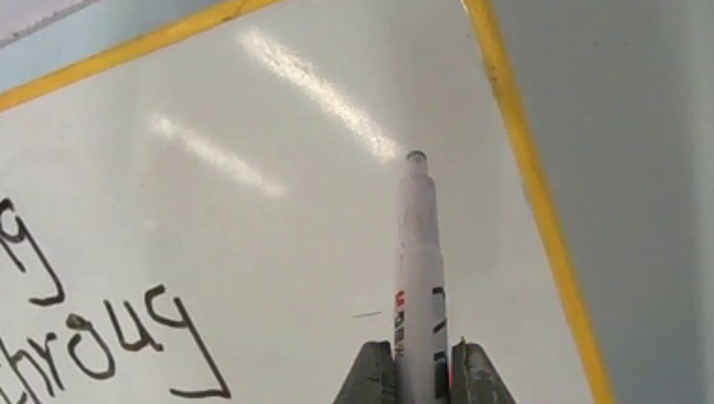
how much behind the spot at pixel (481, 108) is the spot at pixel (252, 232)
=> 4.7 centimetres
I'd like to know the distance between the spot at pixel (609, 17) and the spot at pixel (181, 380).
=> 30.0 centimetres
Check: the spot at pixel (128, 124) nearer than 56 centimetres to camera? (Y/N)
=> Y
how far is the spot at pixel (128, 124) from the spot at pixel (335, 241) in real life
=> 8.0 centimetres
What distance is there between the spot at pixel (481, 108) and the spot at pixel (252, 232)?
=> 9.1 centimetres
